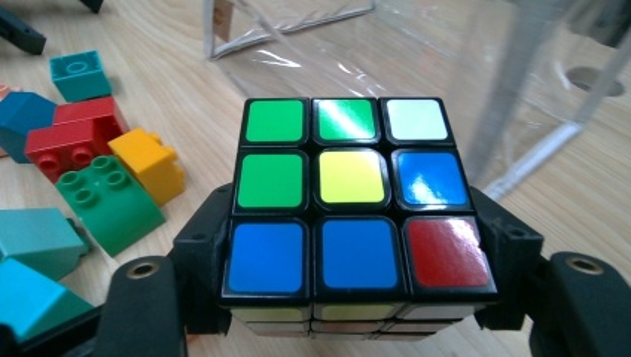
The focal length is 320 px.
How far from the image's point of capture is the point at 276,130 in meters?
0.089

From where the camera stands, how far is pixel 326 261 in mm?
69

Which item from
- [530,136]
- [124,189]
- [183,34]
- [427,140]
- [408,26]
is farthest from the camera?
[408,26]

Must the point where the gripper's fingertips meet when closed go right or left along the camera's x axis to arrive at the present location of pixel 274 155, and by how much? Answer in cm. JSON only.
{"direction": "left", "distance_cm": 1.9}

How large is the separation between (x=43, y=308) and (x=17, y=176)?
0.122 m

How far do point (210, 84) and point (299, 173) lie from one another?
0.213 meters

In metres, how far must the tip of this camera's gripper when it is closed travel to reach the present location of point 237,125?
0.144

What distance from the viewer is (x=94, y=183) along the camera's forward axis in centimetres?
17.0

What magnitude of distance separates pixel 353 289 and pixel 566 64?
0.369 meters

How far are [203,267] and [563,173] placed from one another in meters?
0.245

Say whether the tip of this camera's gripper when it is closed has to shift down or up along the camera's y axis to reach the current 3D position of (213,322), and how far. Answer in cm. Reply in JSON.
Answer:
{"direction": "down", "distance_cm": 2.5}

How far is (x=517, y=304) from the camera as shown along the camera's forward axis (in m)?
0.072

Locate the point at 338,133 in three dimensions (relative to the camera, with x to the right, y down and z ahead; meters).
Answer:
(0.006, -0.012, 0.088)

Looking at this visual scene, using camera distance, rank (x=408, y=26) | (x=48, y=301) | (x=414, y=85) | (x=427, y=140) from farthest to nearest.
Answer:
(x=408, y=26)
(x=414, y=85)
(x=48, y=301)
(x=427, y=140)

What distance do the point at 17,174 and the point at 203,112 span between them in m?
0.118

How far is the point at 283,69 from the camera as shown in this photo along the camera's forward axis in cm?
28.1

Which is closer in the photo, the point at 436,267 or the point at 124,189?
the point at 436,267

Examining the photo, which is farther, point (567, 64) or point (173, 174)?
point (567, 64)

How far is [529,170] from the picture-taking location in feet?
0.704

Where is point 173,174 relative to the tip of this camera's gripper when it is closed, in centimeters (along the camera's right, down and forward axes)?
(-8.7, -0.9, 6.7)

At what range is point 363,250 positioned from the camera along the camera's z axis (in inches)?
2.75

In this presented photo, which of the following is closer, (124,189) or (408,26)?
(124,189)

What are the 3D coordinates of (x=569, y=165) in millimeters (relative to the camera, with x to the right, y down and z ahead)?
(176, -9, 223)

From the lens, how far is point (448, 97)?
267 mm

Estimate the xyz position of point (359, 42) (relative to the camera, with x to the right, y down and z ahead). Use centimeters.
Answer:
(4.3, -13.4, 31.8)

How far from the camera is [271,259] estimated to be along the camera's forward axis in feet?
0.227

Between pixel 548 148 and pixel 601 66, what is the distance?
170 millimetres
